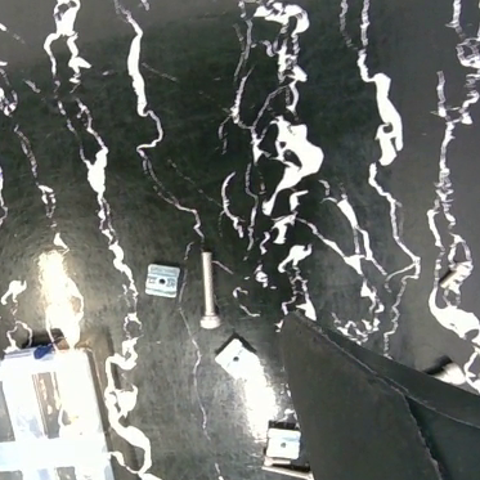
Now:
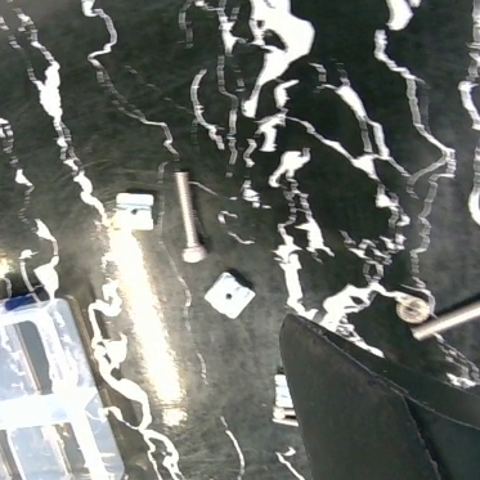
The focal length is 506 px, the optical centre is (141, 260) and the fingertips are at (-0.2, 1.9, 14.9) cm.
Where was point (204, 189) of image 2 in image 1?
[223, 268]
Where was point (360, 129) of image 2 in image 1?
[353, 235]
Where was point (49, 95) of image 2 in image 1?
[96, 174]
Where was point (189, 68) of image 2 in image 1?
[221, 170]
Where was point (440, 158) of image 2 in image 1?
[410, 264]
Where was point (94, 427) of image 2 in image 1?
[96, 470]
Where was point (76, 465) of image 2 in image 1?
out of view
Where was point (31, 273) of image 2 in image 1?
[54, 325]
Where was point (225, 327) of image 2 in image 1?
[228, 385]
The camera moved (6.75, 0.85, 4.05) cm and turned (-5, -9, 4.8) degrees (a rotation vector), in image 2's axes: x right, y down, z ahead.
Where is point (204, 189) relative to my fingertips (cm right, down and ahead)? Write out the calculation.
Same point in image 1: (223, 268)
Lens distortion: small
With the camera's turn undone = (223, 268) rotated by (5, 9, -4.8) degrees = (306, 213)
Disparity in x = 306 − 204 = 102 px
Pixels from centre = 306 − 141 = 165 px
Depth = (focal length × move right − pixels from centre × move ahead) ÷ disparity = (506 × 6.75 − 165 × 4.05) ÷ 102 = (3415.5 − 668.25) ÷ 102 = 2747.25 ÷ 102 = 26.9 cm
Right of the camera = (x − centre x) × depth ÷ focal length = (204 − 141) × 26.9 ÷ 506 = 3.3 cm
Down from the camera = (y − centre y) × depth ÷ focal length = (189 − 260) × 26.9 ÷ 506 = -3.8 cm
Offset = (right, down, depth) − fingertips = (3.3, -3.8, 26.9) − (-0.2, 1.9, 14.9) = (3.5, -5.7, 12.0) cm
If I closed now, would that point be between the fingertips? no
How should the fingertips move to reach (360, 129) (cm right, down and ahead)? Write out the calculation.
Same point in image 1: (353, 235)
Lens distortion: small
With the camera's turn undone = (353, 235) rotated by (5, 9, -4.8) degrees = (452, 163)
Disparity in x = 452 − 360 = 92 px
Pixels from centre = 452 − 141 = 311 px
Depth = (focal length × move right − pixels from centre × move ahead) ÷ disparity = (506 × 6.75 − 311 × 4.05) ÷ 92 = (3415.5 − 1259.55) ÷ 92 = 2155.95 ÷ 92 = 23.4 cm
Right of the camera = (x − centre x) × depth ÷ focal length = (360 − 141) × 23.4 ÷ 506 = 10.1 cm
Down from the camera = (y − centre y) × depth ÷ focal length = (129 − 260) × 23.4 ÷ 506 = -6.1 cm
Offset = (right, down, depth) − fingertips = (10.1, -6.1, 23.4) − (-0.2, 1.9, 14.9) = (10.3, -8.0, 8.5) cm
If I closed now, would that point be between the fingertips? no
